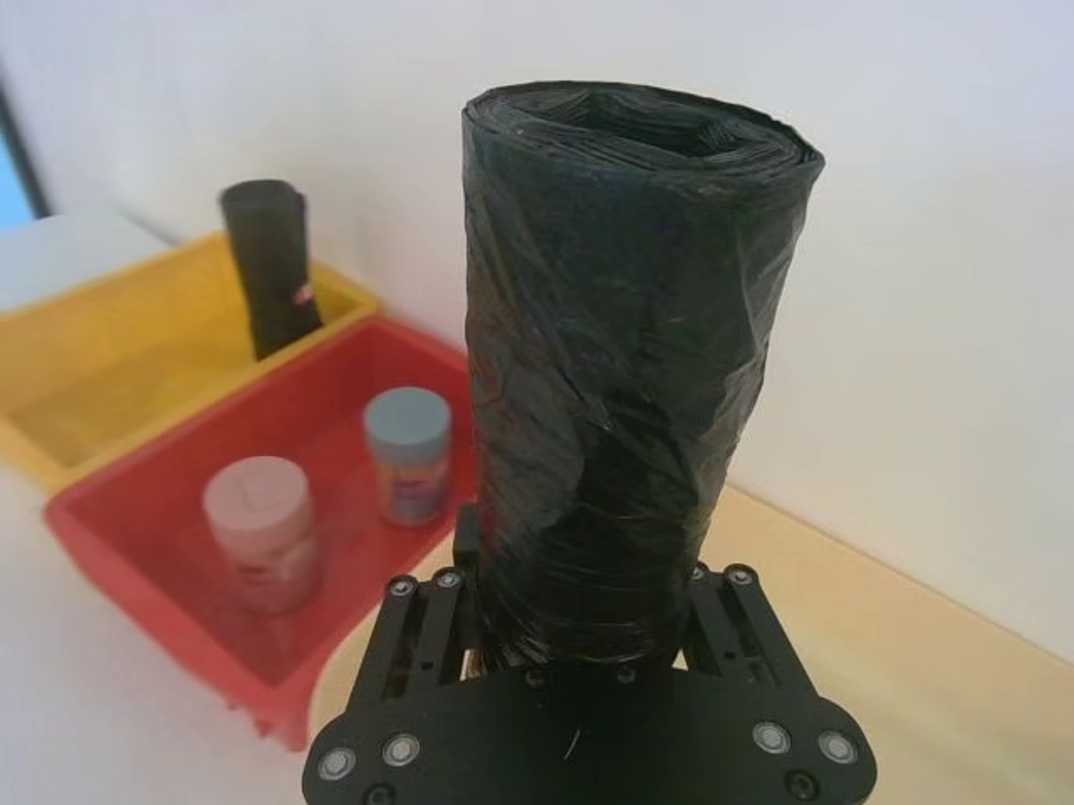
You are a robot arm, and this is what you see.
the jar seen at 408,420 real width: 0.042 m
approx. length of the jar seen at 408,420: 0.088 m
